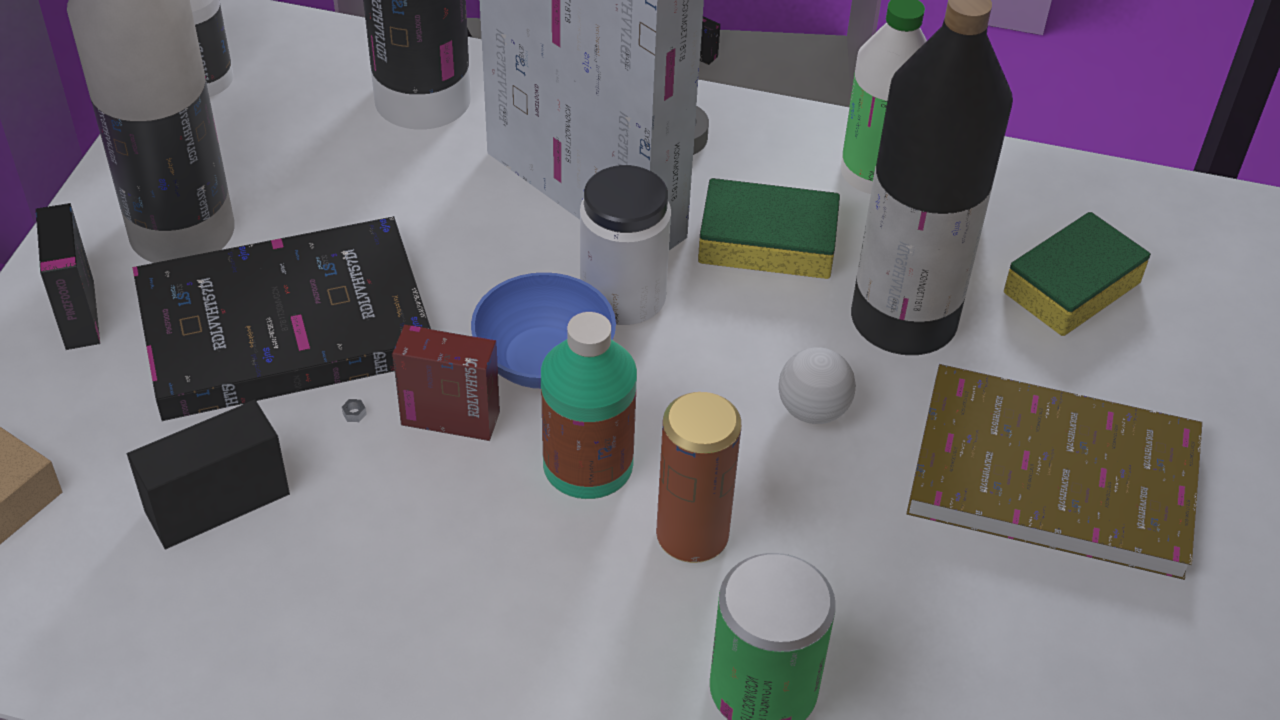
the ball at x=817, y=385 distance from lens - 1.28 m
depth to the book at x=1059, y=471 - 1.27 m
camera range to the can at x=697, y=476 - 1.15 m
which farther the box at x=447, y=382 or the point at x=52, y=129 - The point at x=52, y=129
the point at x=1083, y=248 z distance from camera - 1.41 m
